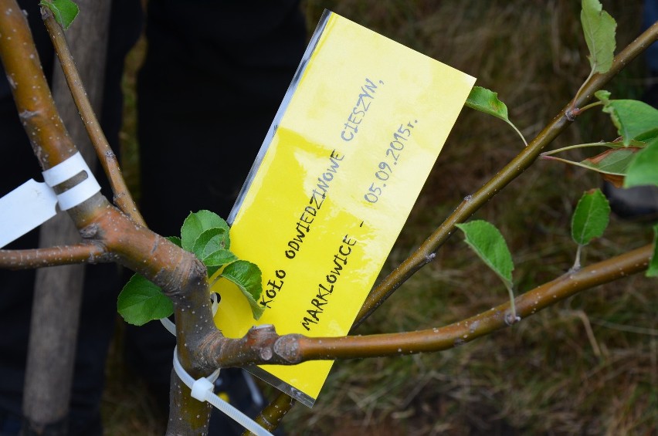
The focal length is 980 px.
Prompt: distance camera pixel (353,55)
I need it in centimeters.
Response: It's 59.6 cm away.

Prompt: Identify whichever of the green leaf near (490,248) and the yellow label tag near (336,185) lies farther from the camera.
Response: The more distant is the yellow label tag.

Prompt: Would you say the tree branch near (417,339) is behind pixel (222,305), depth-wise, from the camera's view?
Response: no

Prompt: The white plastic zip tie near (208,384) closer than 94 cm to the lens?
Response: yes

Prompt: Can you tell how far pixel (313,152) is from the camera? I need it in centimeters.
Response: Roughly 59.8 cm from the viewpoint.

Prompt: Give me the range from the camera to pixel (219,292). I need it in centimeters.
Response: I'd say 60.5 cm.

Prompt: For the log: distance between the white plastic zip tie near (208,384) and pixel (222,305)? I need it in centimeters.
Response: I get 6.4 cm.

